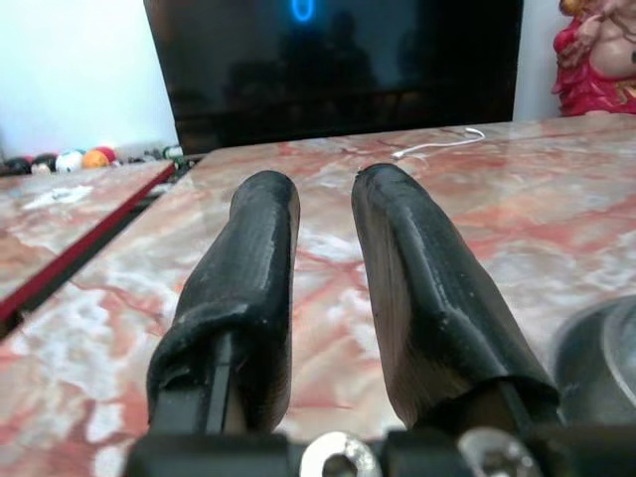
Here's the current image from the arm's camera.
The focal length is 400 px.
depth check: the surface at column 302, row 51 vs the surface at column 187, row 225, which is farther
the surface at column 302, row 51

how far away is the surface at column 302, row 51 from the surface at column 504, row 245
approximately 0.788 meters

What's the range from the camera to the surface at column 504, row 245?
approximately 0.402 meters

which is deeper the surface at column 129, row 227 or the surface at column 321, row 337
the surface at column 129, row 227

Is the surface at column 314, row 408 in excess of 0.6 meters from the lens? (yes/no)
no

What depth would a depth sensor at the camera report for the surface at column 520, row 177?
approximately 0.568 meters

